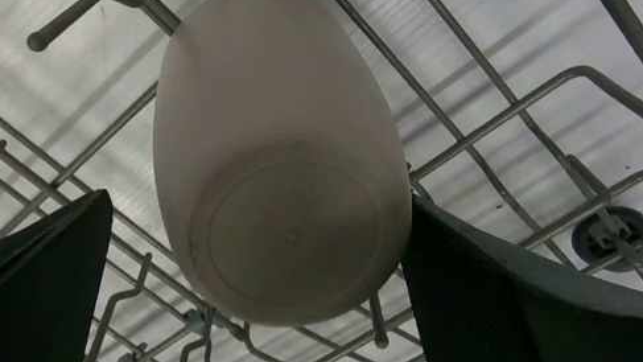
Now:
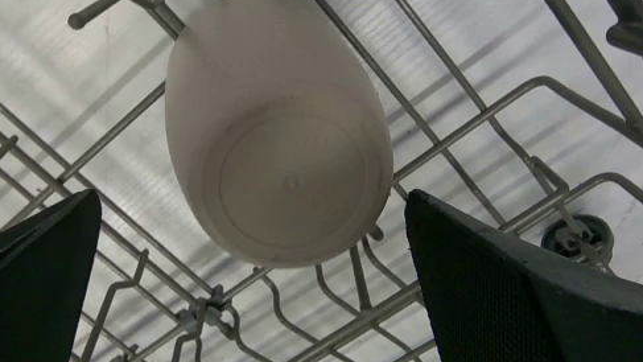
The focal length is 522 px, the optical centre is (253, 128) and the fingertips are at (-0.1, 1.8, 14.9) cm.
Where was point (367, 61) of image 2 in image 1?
[380, 49]
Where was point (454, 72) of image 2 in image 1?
[479, 59]
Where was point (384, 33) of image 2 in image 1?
[400, 16]
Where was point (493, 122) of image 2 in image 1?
[524, 115]
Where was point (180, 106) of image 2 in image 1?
[168, 126]
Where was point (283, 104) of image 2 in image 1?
[285, 150]
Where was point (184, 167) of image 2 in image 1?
[169, 206]
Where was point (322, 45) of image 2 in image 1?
[329, 64]
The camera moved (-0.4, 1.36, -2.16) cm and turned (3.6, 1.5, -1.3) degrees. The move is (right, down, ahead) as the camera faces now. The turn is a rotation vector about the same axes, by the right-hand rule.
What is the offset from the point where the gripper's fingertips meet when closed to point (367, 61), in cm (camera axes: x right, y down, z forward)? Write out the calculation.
Match in image 1: (380, 49)
Lens distortion: small
With the camera's turn undone = (380, 49) rotated by (-3.6, -1.5, 1.3) degrees = (366, 85)
Parallax in y = 85 - 61 = 24 px
Pixels from centre = 85 - 128 = -43 px
Depth = (focal length · move down - pixels from centre · move ahead) / parallax = (522 · 1.36 - (-43) · (-2.16)) / 24 = (709.92 - 92.88) / 24 = 617.04 / 24 = 25.7 cm
Right of the camera = (x - centre x) · depth / focal length = (367 - 253) · 25.7 / 522 = 5.6 cm
Down from the camera = (y - centre y) · depth / focal length = (61 - 128) · 25.7 / 522 = -3.3 cm
From the fingertips = (right, down, depth) - fingertips = (5.6, -3.3, 25.7) - (-0.1, 1.8, 14.9) = (5.7, -5.1, 10.8) cm
Between the fingers? no
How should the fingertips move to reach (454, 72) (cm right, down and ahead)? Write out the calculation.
Match in image 1: (479, 59)
Lens distortion: small
With the camera's turn undone = (479, 59) rotated by (-3.6, -1.5, 1.3) degrees = (463, 98)
Parallax in y = 98 - 72 = 26 px
Pixels from centre = 98 - 128 = -30 px
Depth = (focal length · move down - pixels from centre · move ahead) / parallax = (522 · 1.36 - (-30) · (-2.16)) / 26 = (709.92 - 64.8) / 26 = 645.12 / 26 = 24.8 cm
Right of the camera = (x - centre x) · depth / focal length = (454 - 253) · 24.8 / 522 = 9.5 cm
Down from the camera = (y - centre y) · depth / focal length = (72 - 128) · 24.8 / 522 = -2.7 cm
From the fingertips = (right, down, depth) - fingertips = (9.5, -2.7, 24.8) - (-0.1, 1.8, 14.9) = (9.6, -4.5, 9.9) cm
Between the fingers? no
